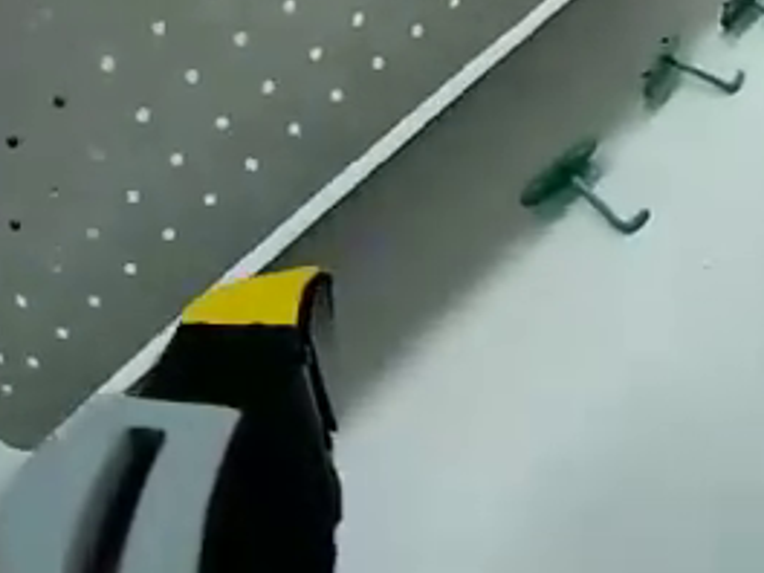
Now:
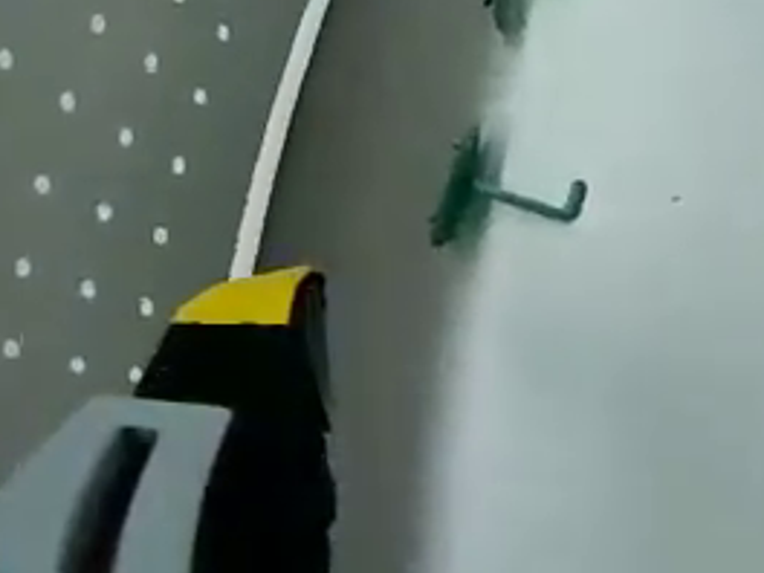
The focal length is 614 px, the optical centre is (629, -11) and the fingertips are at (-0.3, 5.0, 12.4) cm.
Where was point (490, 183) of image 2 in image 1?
[586, 183]
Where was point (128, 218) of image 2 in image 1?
[275, 106]
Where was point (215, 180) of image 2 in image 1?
[360, 118]
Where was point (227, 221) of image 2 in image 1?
[356, 145]
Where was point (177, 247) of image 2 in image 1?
[306, 141]
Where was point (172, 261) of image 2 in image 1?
[301, 140]
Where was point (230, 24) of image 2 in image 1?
[425, 27]
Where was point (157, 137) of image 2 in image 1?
[333, 68]
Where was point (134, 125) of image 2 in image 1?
[325, 49]
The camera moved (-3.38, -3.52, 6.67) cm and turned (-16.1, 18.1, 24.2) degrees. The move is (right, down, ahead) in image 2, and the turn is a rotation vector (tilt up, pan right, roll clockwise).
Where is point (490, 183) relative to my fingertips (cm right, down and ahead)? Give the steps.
In image 1: (586, 183)
Lens distortion: small
Without the rotation = (586, 183) rotated by (16.1, -18.1, -24.2) degrees = (443, 55)
Parallax in y = 55 - 183 = -128 px
Pixels from centre = 55 - (-11) = 66 px
Depth = (focal length × move down - pixels from centre × move ahead) / parallax = (614 × (-3.52) - 66 × 6.67) / (-128) = (-2161.28 - 440.22) / (-128) = -2601.5 / (-128) = 20.3 cm
Right of the camera ≈ -4.8 cm
Down from the camera ≈ 6.8 cm
Offset = (right, down, depth) - fingertips = (-4.8, 6.8, 20.3) - (-0.3, 5.0, 12.4) = (-4.5, 1.8, 7.9) cm
Would closing now pinch that exact spot? no
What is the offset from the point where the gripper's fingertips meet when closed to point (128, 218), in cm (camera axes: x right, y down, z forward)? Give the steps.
In image 1: (275, 106)
Lens distortion: too large to triangulate
Estimated depth ≈ 13.4 cm
Right of the camera ≈ -15.7 cm
Down from the camera ≈ 7.2 cm
Offset = (right, down, depth) - fingertips = (-15.7, 7.2, 13.4) - (-0.3, 5.0, 12.4) = (-15.4, 2.2, 1.0) cm
Would closing now pinch that exact spot? no
